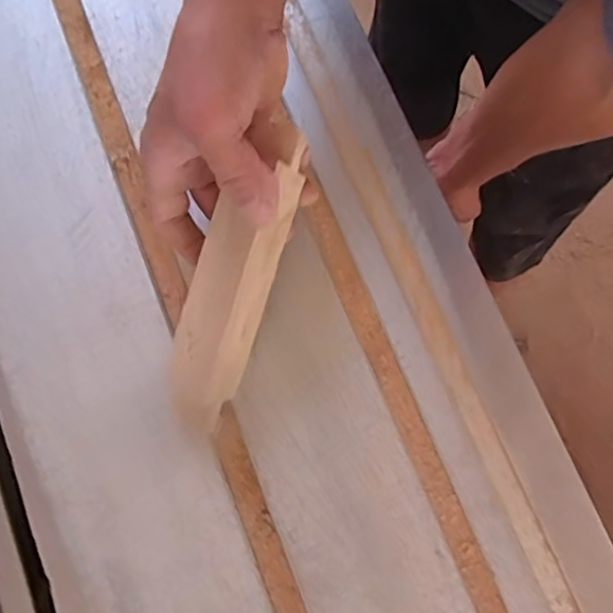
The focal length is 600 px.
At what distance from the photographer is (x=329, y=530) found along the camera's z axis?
0.347 metres

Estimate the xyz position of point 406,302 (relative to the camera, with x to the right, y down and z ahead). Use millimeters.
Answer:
(62, -3, 371)

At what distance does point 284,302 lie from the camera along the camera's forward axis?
1.228 feet

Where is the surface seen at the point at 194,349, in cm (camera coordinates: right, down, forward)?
(-6.1, 2.4, 33.0)

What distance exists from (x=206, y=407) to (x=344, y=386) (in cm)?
8.3

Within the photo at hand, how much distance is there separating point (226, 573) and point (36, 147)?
0.973 ft

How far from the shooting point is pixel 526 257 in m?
0.844

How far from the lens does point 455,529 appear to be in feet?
1.141

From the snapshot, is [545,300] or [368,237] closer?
[368,237]

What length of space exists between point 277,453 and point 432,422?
9.5 centimetres

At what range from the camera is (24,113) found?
1.333 ft

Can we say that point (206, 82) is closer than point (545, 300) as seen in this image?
Yes

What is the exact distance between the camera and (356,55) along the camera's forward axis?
404 mm

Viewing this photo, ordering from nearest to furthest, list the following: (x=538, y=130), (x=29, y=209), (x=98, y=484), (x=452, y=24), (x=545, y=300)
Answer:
1. (x=98, y=484)
2. (x=29, y=209)
3. (x=538, y=130)
4. (x=452, y=24)
5. (x=545, y=300)

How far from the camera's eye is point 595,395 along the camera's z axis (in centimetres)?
119.5

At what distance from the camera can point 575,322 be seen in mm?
1231

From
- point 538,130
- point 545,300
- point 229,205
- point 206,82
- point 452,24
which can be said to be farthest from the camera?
point 545,300

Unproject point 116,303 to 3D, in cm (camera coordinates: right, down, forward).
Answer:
(-11.8, -0.2, 37.7)

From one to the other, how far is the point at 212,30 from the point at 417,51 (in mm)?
565

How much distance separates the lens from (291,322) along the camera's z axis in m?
0.372

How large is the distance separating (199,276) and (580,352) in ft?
3.605

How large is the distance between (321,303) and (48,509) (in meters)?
0.200

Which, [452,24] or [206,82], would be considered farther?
[452,24]
